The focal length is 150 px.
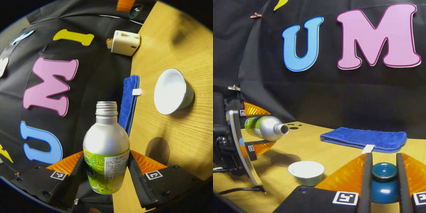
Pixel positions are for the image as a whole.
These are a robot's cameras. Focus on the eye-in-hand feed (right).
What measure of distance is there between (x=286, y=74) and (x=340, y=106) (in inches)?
18.18

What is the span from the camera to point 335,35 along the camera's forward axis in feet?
2.13

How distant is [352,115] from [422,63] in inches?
16.98

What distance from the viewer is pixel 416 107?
0.50m

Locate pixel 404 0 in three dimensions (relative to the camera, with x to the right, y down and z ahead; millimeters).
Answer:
(297, -516, 383)

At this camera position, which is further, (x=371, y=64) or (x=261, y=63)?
(x=261, y=63)

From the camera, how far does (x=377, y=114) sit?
622mm

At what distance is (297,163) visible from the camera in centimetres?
32.6

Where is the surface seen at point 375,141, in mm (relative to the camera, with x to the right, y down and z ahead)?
(212, 166, 542)

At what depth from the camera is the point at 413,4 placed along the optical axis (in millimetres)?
362

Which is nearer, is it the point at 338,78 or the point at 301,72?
the point at 338,78

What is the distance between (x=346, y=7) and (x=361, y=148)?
0.76 meters

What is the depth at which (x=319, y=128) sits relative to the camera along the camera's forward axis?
2.783ft

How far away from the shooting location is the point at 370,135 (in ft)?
2.03

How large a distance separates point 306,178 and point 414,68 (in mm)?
551

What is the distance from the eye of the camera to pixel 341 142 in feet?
2.00

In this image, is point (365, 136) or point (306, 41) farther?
point (306, 41)

